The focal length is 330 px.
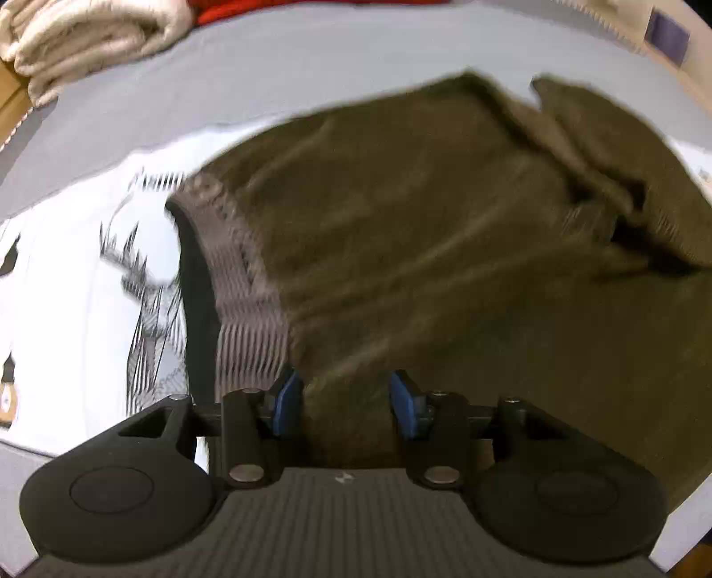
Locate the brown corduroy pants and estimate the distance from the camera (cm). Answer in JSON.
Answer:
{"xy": [445, 276], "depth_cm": 21.0}

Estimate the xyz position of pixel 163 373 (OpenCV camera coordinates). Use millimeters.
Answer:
(-137, 56, 216)

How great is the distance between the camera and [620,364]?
187 millimetres

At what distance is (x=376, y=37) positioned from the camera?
42.4cm

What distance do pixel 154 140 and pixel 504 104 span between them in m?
0.415

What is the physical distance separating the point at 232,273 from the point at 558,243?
24.3cm

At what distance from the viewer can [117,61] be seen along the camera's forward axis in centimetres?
49.3

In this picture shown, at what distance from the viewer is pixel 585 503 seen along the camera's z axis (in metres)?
0.042

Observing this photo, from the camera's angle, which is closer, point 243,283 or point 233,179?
point 243,283

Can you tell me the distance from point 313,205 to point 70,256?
0.909 feet

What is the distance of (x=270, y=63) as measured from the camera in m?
0.395

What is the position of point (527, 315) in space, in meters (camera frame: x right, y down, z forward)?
(0.122, 0.011, 0.202)

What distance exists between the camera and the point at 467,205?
0.791 ft

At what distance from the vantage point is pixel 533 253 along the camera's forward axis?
8.36 inches

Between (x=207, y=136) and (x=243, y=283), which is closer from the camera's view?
(x=243, y=283)

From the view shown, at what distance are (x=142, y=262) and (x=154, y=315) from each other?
0.058 meters

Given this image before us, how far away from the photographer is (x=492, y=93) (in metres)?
0.288

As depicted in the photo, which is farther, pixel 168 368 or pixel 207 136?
pixel 207 136
